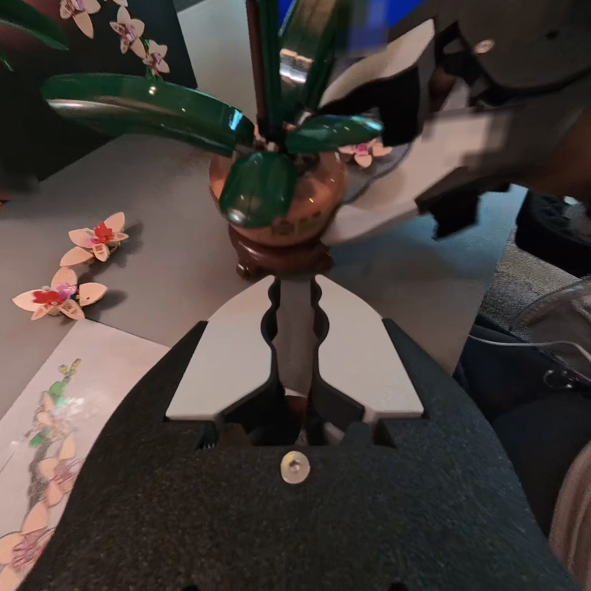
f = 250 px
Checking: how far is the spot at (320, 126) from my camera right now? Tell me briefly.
The camera sees the spot at (320, 126) at a depth of 102 millimeters.
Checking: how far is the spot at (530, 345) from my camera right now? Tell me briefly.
The camera sees the spot at (530, 345) at a depth of 273 millimeters.
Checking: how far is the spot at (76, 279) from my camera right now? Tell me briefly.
The camera sees the spot at (76, 279) at a depth of 177 millimeters.
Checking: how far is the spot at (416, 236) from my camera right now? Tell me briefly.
The camera sees the spot at (416, 236) at a depth of 210 millimeters.
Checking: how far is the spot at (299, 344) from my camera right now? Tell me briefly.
The camera sees the spot at (299, 344) at a depth of 169 millimeters.
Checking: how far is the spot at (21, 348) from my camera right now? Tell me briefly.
The camera sees the spot at (21, 348) at a depth of 166 millimeters.
